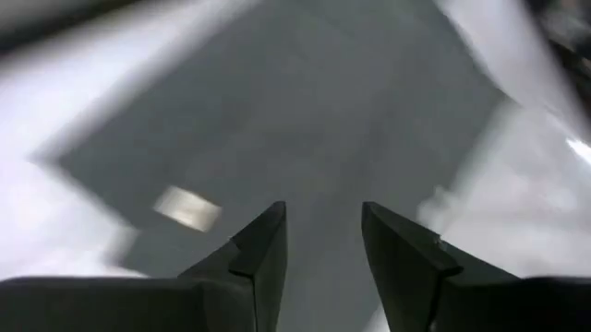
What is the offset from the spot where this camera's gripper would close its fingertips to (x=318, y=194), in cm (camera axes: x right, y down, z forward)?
(1.1, 0.8, 21.1)

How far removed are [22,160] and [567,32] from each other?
2.600 ft

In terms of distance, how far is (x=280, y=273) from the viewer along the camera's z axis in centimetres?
8.8

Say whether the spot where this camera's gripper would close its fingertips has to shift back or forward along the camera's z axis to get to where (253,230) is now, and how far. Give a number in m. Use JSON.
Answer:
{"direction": "back", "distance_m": 0.029}

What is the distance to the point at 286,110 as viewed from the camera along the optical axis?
320 millimetres

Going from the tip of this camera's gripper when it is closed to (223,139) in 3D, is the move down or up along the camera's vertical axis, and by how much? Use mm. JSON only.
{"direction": "up", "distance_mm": 48}

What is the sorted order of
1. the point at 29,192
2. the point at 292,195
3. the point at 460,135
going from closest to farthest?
the point at 29,192 < the point at 292,195 < the point at 460,135

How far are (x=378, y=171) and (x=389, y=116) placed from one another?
0.242 ft

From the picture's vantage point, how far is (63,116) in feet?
0.79

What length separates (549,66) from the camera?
0.54 metres

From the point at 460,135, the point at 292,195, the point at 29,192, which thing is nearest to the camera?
the point at 29,192

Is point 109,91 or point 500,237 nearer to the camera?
point 109,91

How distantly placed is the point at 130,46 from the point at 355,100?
23.9 cm

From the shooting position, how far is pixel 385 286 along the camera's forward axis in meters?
0.09

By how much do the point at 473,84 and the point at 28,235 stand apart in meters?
0.55

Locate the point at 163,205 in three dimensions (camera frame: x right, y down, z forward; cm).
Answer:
(-11.8, 3.2, 26.1)

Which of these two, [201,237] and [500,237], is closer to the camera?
[201,237]

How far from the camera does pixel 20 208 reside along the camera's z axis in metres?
0.22

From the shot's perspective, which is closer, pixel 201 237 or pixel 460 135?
pixel 201 237

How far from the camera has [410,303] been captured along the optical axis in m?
0.07

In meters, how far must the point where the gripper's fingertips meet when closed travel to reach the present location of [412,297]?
0.04

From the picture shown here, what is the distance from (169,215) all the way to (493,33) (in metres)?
0.56

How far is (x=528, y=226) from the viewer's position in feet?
1.48

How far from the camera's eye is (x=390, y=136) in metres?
0.37

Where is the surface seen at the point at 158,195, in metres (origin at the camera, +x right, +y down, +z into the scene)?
(-0.122, 0.024, 0.261)

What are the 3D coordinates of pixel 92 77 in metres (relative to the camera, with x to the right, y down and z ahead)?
(-0.174, -0.078, 0.251)

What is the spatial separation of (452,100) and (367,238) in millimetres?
396
